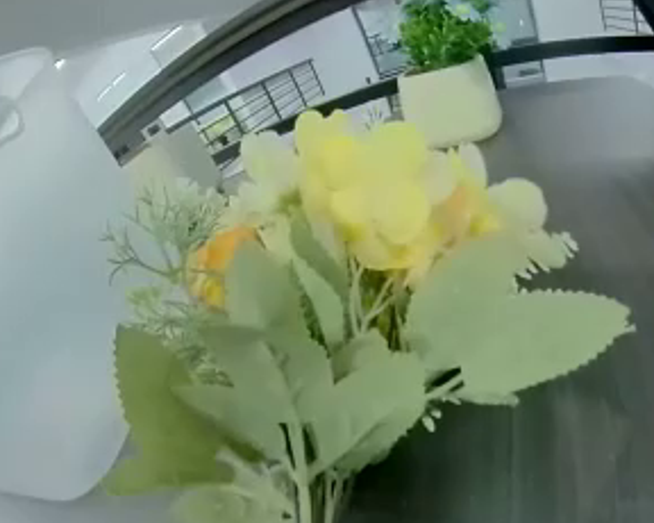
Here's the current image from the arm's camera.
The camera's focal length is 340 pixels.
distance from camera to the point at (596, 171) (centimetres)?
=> About 21.3 centimetres.
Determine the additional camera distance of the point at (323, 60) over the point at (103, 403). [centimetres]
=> About 613.8 centimetres.
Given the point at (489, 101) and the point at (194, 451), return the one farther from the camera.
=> The point at (489, 101).
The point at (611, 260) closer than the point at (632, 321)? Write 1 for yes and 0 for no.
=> 0
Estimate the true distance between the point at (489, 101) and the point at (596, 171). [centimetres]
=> About 14.0 centimetres.
